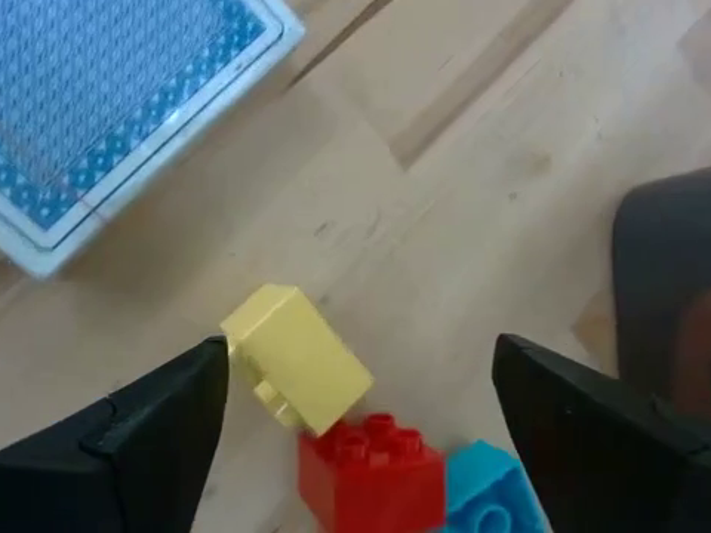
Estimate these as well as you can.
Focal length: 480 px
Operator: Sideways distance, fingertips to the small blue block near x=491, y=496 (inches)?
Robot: right 1.7 inches
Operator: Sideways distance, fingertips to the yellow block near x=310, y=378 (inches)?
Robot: left 0.5 inches
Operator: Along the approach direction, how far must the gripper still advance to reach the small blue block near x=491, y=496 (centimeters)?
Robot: 2.0 centimeters
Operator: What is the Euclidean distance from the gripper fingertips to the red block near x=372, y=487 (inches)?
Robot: 1.5 inches
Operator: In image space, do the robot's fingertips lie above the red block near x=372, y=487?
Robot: yes
